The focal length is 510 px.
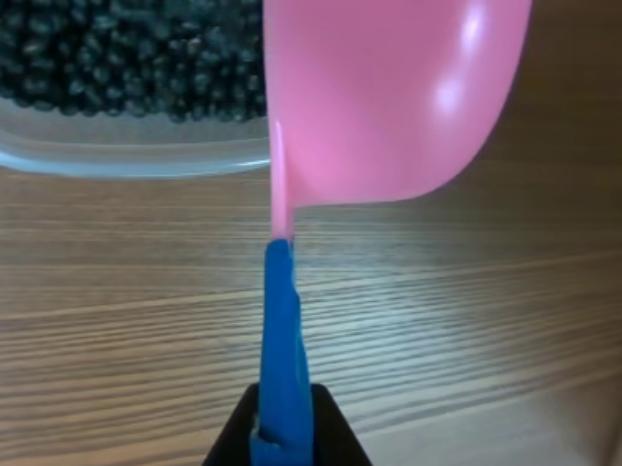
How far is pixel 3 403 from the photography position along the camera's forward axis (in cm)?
28.6

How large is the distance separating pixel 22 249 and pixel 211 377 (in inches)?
5.56

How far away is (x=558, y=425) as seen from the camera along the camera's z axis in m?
0.505

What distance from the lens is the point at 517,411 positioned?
1.542ft

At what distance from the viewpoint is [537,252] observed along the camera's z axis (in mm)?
394

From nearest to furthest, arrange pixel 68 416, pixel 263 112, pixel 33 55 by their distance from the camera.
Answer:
pixel 33 55 < pixel 263 112 < pixel 68 416

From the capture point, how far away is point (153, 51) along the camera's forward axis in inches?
8.22

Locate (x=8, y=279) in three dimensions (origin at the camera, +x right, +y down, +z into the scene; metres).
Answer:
(-0.158, 0.024, 0.259)

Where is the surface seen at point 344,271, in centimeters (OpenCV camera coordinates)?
(2.1, 2.5, 33.5)

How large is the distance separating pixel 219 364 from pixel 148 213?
0.377 ft

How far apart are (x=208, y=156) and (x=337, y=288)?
0.547ft

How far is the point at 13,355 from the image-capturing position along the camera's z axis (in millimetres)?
275

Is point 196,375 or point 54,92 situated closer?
point 54,92

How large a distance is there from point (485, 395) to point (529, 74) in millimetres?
267

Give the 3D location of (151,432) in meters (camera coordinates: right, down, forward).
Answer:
(-0.104, 0.130, 0.332)

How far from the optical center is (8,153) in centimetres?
16.9

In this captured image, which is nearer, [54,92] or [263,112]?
[54,92]

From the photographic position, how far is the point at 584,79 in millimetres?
343

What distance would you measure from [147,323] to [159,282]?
0.028m

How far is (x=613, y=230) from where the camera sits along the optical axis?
0.415m

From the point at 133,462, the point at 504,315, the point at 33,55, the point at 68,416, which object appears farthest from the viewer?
the point at 504,315

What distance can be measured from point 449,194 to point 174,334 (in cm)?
19.7

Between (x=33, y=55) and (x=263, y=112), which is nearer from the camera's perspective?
(x=33, y=55)
